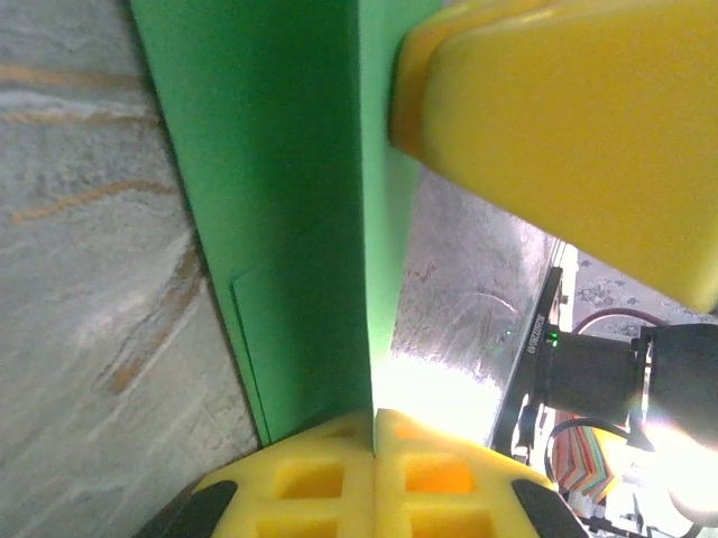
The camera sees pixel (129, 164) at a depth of 5 cm.
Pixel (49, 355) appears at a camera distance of 5 cm.
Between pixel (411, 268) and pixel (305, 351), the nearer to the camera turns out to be pixel (305, 351).
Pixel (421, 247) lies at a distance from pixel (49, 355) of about 10 cm.
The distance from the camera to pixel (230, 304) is 7 cm.
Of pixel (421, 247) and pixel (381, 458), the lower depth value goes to pixel (381, 458).
